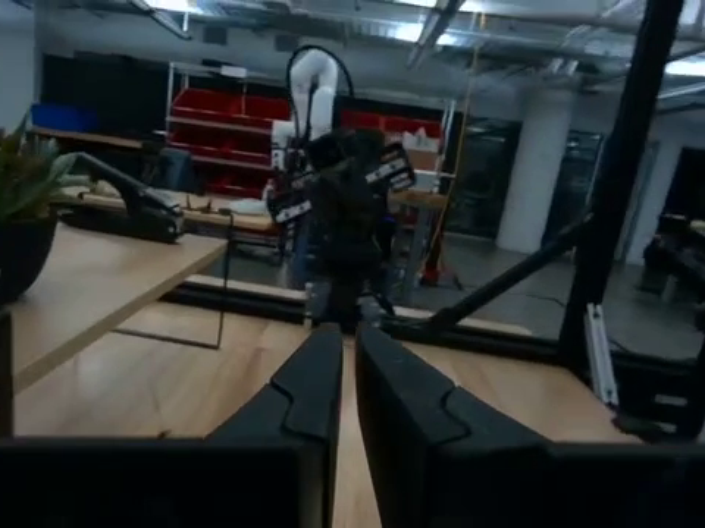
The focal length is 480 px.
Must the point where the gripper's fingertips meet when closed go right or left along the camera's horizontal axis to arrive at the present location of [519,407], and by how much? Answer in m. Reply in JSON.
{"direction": "right", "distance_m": 0.211}

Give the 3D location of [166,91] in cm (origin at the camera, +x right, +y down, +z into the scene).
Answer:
(-174.2, -161.5, 431.2)

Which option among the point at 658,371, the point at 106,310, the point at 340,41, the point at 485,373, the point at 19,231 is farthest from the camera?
the point at 340,41

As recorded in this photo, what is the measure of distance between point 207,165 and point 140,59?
1447 millimetres

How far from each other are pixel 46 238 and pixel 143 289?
0.312 ft

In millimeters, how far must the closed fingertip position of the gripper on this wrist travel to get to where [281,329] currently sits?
654

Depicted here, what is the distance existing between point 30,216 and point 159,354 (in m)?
0.353

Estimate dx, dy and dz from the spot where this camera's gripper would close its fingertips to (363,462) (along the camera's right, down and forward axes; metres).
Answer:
(0.009, 0.169, 0.342)

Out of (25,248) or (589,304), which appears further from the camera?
(589,304)

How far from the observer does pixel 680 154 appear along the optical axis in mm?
4889

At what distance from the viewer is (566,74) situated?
4.951m

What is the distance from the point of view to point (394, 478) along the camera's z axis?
0.077 meters

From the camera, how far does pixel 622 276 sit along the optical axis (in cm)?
509.2

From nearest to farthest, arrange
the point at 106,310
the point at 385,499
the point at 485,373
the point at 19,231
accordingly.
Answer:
1. the point at 385,499
2. the point at 19,231
3. the point at 106,310
4. the point at 485,373

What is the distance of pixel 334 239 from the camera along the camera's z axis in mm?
734

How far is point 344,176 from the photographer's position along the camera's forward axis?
570 millimetres

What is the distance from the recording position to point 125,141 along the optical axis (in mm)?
3741

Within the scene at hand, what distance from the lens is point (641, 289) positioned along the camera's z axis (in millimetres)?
5072

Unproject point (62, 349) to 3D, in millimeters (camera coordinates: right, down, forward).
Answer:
(-167, 50, 259)

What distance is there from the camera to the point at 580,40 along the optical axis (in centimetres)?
469.3

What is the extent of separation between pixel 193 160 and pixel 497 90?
3.126 meters

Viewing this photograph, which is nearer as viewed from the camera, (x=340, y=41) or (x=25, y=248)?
(x=25, y=248)

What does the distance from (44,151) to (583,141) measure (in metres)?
5.483

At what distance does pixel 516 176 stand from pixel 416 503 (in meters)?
5.360

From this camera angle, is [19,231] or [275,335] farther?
[275,335]

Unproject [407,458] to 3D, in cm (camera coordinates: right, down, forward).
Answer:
(0.8, 2.9, 7.0)

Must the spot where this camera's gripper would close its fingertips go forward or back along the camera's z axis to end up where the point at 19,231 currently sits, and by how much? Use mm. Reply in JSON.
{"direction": "forward", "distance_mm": 159}
